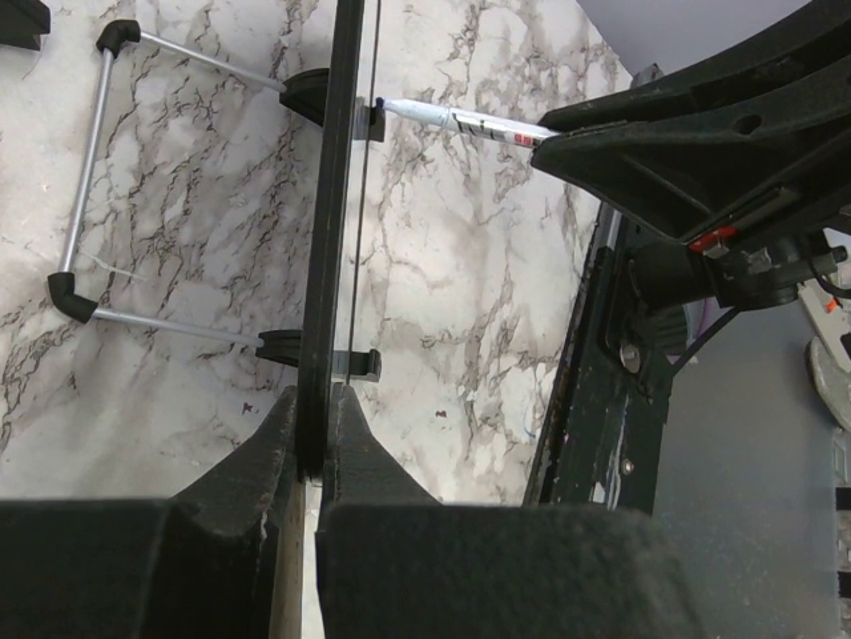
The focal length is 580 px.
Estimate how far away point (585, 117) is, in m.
0.253
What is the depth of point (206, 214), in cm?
30.5
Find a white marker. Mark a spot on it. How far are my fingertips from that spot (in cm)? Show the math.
Where the fingertips would meet: pixel (318, 399), depth ~ 14.9 cm
White marker: pixel (480, 125), depth ~ 25.6 cm
Ahead = object depth - fingertip depth = 25.6 - 14.9 = 10.7 cm
Right of the fingertips ~ 6.7 cm
Down from the fingertips ~ -10.8 cm
Total distance = sqrt(ahead**2 + right**2 + down**2) = sqrt(10.7**2 + 6.7**2 + (-10.8)**2) = 16.6 cm
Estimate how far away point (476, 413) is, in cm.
39.1
